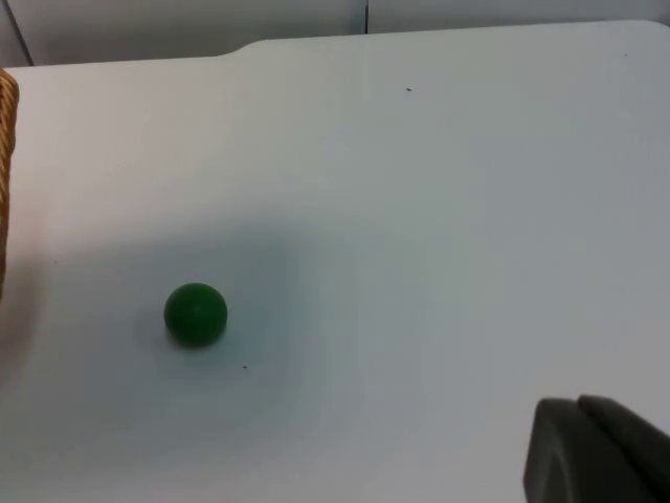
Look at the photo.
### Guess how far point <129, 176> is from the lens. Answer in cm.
59.1 cm

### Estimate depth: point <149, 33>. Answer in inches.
30.1 in

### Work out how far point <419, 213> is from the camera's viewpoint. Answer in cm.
55.7 cm

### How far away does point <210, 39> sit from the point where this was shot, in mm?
778 mm

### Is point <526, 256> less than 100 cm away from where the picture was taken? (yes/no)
yes

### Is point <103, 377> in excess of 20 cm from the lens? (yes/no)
yes

